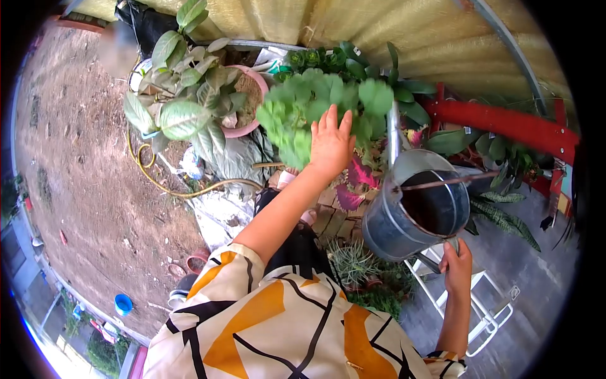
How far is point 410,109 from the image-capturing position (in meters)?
0.62

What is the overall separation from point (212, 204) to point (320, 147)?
1140mm

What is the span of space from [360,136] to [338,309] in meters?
0.40

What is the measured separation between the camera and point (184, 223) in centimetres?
135.8

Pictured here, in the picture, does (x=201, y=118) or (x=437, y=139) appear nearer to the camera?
(x=201, y=118)

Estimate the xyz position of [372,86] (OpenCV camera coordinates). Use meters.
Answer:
(0.181, -0.226, 0.361)

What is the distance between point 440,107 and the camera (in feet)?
1.89

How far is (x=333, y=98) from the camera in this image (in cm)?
44.2

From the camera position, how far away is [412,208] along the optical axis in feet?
1.62

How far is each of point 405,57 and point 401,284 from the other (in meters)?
2.13

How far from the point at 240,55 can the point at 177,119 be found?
1.11 m

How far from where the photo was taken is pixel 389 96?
357 millimetres

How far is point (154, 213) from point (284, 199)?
1488 millimetres

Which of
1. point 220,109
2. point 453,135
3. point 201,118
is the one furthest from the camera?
point 453,135

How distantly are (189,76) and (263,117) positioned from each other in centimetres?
21.0

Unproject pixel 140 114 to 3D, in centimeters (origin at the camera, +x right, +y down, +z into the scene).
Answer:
(-20.7, -10.3, 19.3)

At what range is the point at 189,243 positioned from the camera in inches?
56.22

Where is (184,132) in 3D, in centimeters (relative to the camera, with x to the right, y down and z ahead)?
(-12.7, -6.7, 20.2)

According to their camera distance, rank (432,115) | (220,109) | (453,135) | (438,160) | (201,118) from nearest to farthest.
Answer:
(201,118) → (438,160) → (220,109) → (453,135) → (432,115)

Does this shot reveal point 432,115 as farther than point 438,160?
Yes

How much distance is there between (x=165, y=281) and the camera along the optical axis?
155.8 centimetres

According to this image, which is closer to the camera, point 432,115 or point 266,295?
point 266,295

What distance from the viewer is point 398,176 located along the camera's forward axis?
0.33 metres
